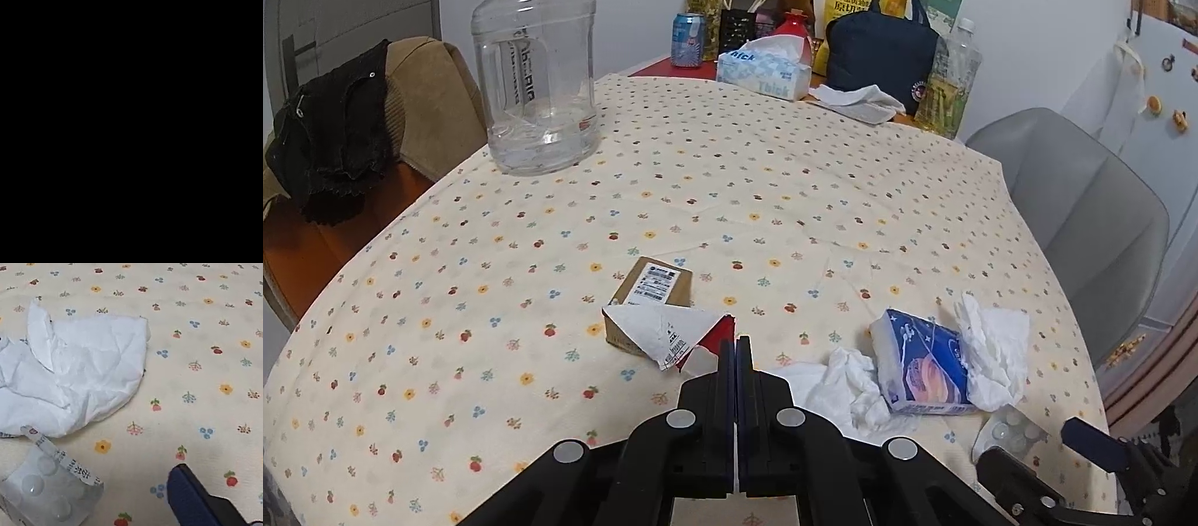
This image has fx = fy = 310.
I need to know if the surface at (188, 517) is closer than 200 mm to the camera.
[1] No
[2] Yes

2

How much distance separates the camera from the surface at (154, 505)?
[1] 133 mm
[2] 41 mm
[3] 242 mm
[4] 74 mm

1

what is distance of the surface at (28, 334) to the camera
[1] 248 mm
[2] 160 mm

2

Depth estimate for the surface at (169, 273), please.
[1] 253 mm
[2] 1200 mm
[3] 551 mm

1

Tell me the distance between the camera and the surface at (201, 424).
[1] 283 mm
[2] 162 mm

2

What's the 3D distance the surface at (188, 517) to the surface at (92, 423)?
[1] 348 mm
[2] 163 mm
[3] 76 mm

3

